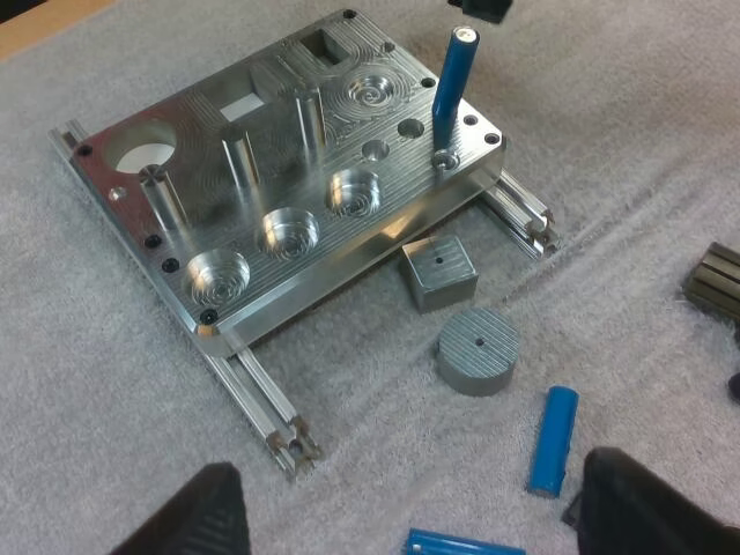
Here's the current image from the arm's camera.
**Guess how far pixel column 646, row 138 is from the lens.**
21.6 in

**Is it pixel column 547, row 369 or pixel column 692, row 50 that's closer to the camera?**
Pixel column 547, row 369

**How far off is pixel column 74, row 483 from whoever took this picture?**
16.5 in

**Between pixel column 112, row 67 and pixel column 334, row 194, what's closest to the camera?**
Pixel column 334, row 194

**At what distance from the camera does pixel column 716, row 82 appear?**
22.8 in

